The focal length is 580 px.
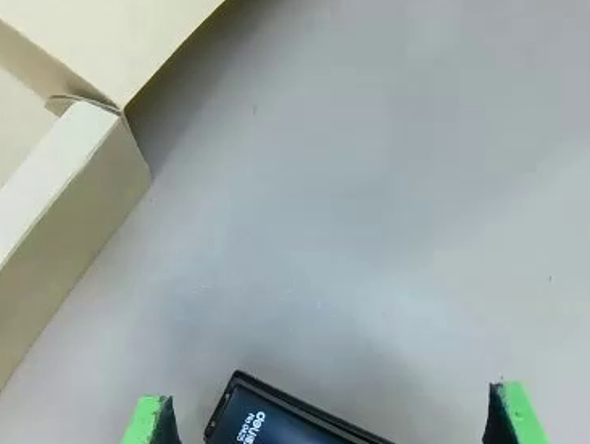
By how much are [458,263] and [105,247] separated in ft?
0.537

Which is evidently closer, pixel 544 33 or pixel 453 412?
pixel 453 412

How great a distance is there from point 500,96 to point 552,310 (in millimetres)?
113

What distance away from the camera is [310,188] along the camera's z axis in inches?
10.49

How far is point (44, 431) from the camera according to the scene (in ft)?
0.771

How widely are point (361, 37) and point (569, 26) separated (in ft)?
0.421

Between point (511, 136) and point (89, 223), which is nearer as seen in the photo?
point (89, 223)

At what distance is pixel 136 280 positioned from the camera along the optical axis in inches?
9.90

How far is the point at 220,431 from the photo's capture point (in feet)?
0.695

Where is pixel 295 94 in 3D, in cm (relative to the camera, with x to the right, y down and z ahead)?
(0.0, -6.1, 27.4)

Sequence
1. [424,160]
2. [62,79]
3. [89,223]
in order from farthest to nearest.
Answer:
[424,160] > [89,223] > [62,79]

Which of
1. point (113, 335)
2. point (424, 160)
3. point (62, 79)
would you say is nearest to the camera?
point (62, 79)

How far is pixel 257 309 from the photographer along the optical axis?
0.254 metres

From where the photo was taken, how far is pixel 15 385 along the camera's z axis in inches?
9.33

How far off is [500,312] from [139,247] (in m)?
0.172

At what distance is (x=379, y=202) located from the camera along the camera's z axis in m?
0.269

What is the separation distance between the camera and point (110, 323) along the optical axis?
247 mm

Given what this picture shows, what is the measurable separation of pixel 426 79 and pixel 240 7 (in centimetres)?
10.0

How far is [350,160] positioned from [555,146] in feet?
0.369

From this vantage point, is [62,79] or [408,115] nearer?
[62,79]

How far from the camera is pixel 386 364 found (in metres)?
0.256

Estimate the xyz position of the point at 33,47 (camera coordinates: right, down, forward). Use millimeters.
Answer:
(-92, -62, 185)

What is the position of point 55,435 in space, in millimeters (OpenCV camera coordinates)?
(-108, 95, 235)
